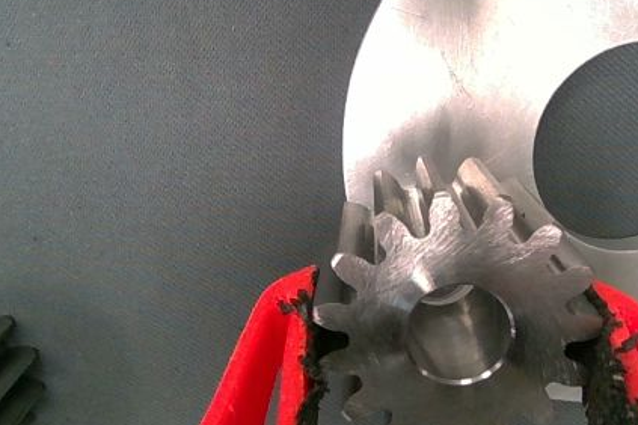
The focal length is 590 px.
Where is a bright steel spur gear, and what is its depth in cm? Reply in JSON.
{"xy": [465, 311], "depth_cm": 9.4}
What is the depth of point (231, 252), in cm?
14.6
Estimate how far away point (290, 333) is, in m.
0.078
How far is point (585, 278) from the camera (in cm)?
8.3
